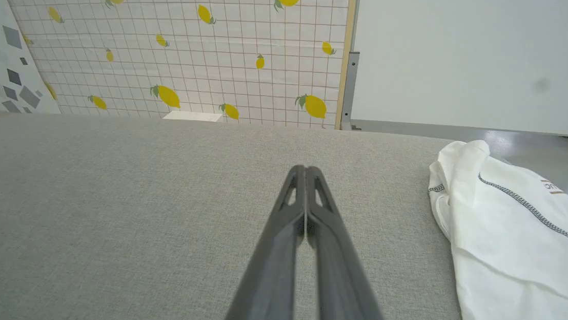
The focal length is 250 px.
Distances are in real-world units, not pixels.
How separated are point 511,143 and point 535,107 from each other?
0.211 meters

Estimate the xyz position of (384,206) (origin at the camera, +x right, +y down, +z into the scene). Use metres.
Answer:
(0.117, 0.054, 0.292)

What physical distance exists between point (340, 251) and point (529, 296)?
251 millimetres

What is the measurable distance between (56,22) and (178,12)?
1.690 ft

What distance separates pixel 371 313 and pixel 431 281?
215mm

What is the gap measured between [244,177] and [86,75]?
1.114 metres

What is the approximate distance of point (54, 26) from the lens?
947 mm

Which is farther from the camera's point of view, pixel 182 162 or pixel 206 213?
pixel 182 162

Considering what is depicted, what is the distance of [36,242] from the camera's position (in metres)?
0.259

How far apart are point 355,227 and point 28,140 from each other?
0.554 metres

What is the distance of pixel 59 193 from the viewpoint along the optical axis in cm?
31.7

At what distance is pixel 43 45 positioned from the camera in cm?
100.1

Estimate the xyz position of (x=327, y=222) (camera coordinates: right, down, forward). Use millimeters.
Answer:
(14, 20, 80)

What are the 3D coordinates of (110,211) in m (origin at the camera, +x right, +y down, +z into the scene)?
(-0.193, 0.058, 0.290)

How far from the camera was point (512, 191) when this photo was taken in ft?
0.869

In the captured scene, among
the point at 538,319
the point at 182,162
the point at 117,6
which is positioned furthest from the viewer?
the point at 117,6

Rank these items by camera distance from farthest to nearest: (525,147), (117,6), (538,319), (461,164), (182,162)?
(525,147), (117,6), (182,162), (461,164), (538,319)

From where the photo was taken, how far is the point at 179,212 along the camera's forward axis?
0.287 m

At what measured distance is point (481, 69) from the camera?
909 millimetres

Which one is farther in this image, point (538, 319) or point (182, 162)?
point (182, 162)

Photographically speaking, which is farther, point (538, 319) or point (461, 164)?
point (461, 164)

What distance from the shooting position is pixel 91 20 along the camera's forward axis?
0.912 metres

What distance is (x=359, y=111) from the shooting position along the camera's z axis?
108.9cm
